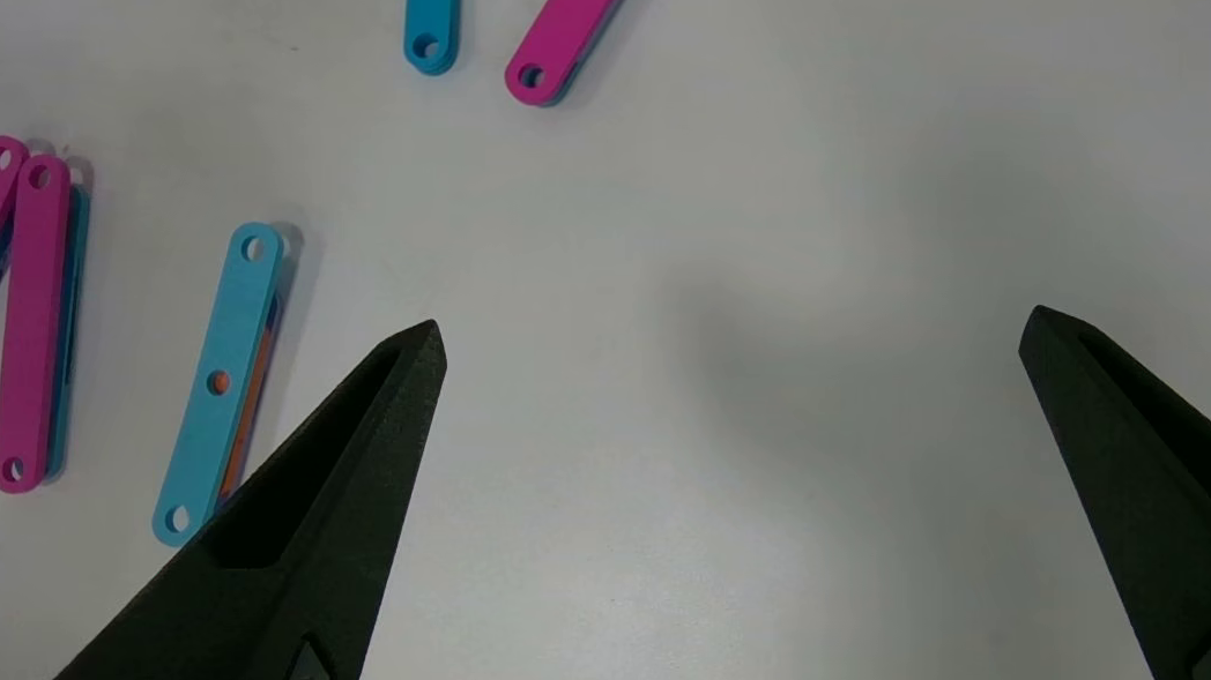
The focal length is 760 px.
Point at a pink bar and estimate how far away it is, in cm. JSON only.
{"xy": [41, 213], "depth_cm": 28.6}
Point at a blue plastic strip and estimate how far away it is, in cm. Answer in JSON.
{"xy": [251, 268], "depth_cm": 27.1}
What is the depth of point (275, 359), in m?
0.279
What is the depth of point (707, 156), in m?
0.264
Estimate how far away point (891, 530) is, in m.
0.242
